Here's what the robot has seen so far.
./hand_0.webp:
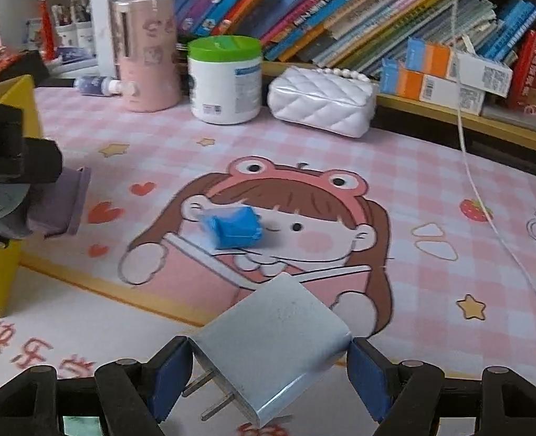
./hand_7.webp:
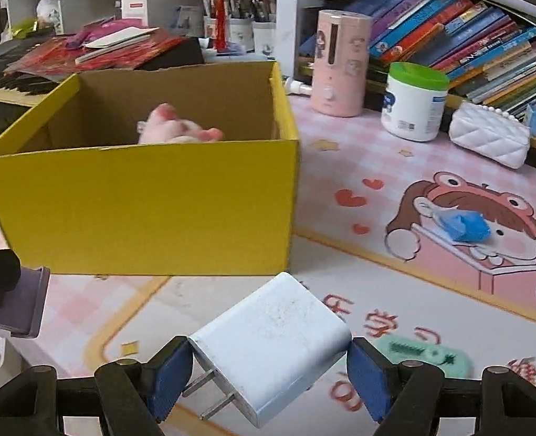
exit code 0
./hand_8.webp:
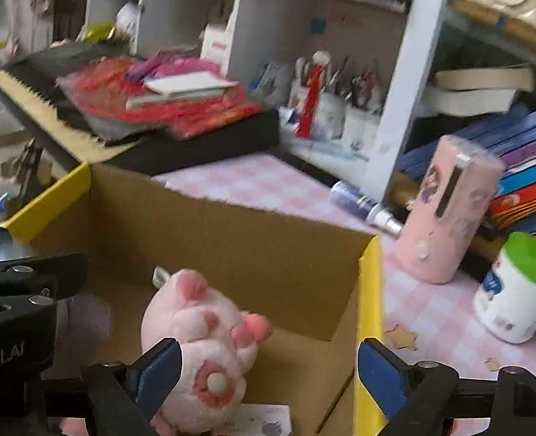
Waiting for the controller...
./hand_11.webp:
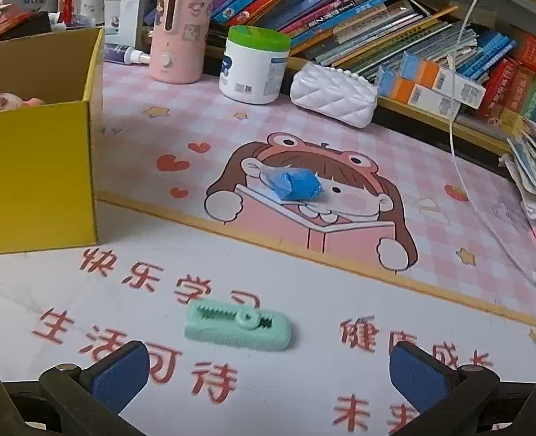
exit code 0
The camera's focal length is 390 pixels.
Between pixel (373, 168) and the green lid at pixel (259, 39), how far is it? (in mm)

The green lid at pixel (259, 39) and pixel (373, 168) are 227 millimeters apart.

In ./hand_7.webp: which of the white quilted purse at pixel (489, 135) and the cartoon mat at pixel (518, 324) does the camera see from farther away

Between the white quilted purse at pixel (489, 135) and the cartoon mat at pixel (518, 324), the more distant from the lens is the white quilted purse.

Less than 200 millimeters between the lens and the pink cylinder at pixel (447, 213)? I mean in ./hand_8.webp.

no

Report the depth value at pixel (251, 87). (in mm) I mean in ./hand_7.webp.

From where the picture was taken, pixel (251, 87) is about 421 millimeters away.

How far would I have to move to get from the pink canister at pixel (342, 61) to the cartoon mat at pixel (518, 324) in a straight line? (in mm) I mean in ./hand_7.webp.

From the pink canister at pixel (342, 61) to the cartoon mat at pixel (518, 324) it is 423 millimeters.

